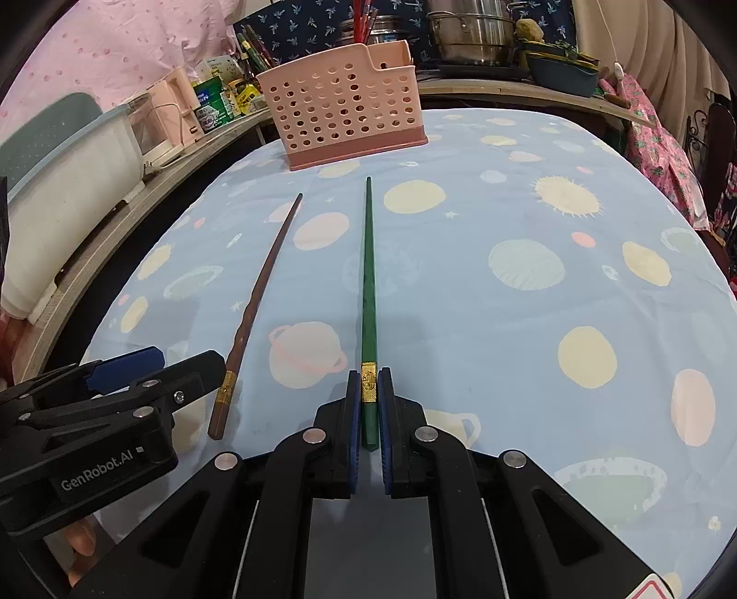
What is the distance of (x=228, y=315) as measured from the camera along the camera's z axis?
0.604ft

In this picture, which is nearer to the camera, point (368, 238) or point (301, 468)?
point (301, 468)

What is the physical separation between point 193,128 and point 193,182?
36.7cm

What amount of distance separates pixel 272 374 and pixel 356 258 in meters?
0.093

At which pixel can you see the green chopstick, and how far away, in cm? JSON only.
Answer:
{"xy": [368, 295], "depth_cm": 16.1}

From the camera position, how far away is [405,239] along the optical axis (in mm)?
192

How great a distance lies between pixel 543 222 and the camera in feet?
0.574

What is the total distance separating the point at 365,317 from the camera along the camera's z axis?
151 mm

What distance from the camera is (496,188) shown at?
0.701 ft

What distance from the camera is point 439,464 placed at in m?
0.063

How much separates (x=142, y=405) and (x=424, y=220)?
20.3 cm

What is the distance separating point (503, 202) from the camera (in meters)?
0.199

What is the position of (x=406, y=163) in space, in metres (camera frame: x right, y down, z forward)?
(0.038, -0.156, 0.274)

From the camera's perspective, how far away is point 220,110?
2.145 feet

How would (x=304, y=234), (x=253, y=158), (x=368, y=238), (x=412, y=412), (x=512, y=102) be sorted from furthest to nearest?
(x=512, y=102)
(x=253, y=158)
(x=304, y=234)
(x=368, y=238)
(x=412, y=412)

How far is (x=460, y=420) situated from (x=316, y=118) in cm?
34.7

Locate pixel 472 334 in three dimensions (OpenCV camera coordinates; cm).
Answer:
(5.0, 1.2, 13.5)

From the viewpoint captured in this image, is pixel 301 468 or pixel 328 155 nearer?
pixel 301 468
